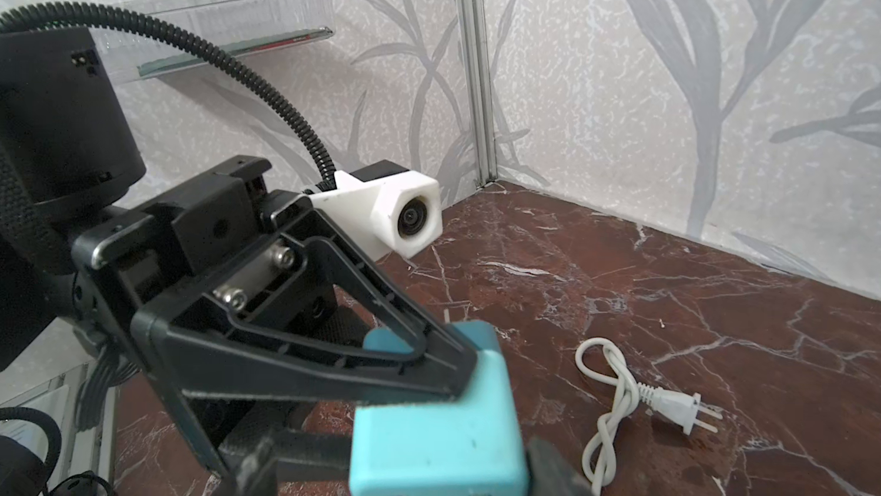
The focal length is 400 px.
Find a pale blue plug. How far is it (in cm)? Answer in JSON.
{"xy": [437, 461], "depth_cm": 8.7}
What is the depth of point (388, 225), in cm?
18.9
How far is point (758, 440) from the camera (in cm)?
31.2
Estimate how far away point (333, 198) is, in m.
0.185
